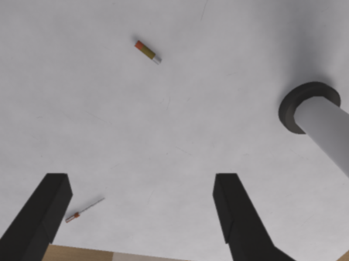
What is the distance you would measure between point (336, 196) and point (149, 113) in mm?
461

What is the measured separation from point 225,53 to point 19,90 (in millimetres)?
331

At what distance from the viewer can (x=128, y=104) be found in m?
0.385

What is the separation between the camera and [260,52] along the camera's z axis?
357mm

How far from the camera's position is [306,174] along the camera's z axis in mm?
497

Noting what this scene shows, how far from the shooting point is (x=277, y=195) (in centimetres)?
52.6

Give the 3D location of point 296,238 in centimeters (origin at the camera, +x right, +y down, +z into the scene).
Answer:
(31.3, 28.1, 61.8)

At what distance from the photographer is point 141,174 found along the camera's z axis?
46.9 cm

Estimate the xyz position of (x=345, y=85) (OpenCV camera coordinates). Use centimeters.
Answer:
(27.4, -7.3, 39.5)

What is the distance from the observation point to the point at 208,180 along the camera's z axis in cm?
49.0

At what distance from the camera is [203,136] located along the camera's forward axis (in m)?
0.430

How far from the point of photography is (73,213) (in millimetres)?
521

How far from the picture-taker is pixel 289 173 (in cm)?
49.3

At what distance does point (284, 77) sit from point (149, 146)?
255 millimetres

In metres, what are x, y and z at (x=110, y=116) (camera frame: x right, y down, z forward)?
(-0.113, -0.025, 0.395)
